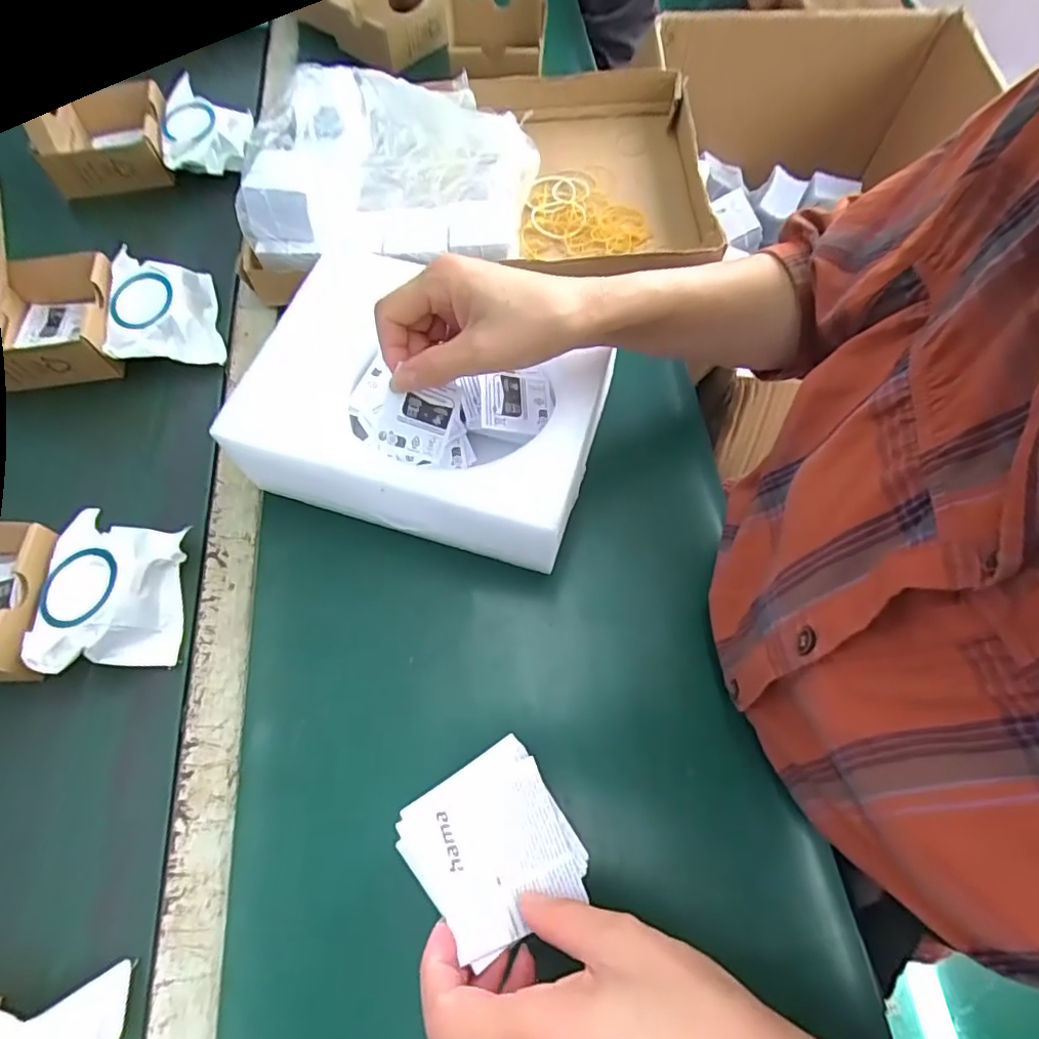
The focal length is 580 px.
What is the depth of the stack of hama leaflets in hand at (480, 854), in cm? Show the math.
Opposite edges: (442, 781), (529, 933)
True size ≈ 9.1 cm
Apparent size = √((529 − 442)² + (933 − 781)²) = 175 px
Distance = focal length × true size ÷ apparent size = 580 × 9.1 ÷ 175 = 30.2 cm
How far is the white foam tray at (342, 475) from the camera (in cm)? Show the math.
Opposite edges: (243, 374), (584, 478)
True size ≈ 26.2 cm
Apparent size = √((584 − 243)² + (478 − 374)²) = 357 px
Distance = focal length × true size ÷ apparent size = 580 × 26.2 ÷ 357 = 42.6 cm
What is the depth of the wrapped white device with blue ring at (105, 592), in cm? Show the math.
Opposite edges: (24, 634), (183, 634)
True size ≈ 10.8 cm
Apparent size = 183 − 24 = 159 px
Distance = focal length × true size ÷ apparent size = 580 × 10.8 ÷ 159 = 39.4 cm
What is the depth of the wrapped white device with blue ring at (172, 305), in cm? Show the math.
Opposite edges: (103, 346), (226, 346)
True size ≈ 10.6 cm
Apparent size = 226 − 103 = 123 px
Distance = focal length × true size ÷ apparent size = 580 × 10.6 ÷ 123 = 50.0 cm
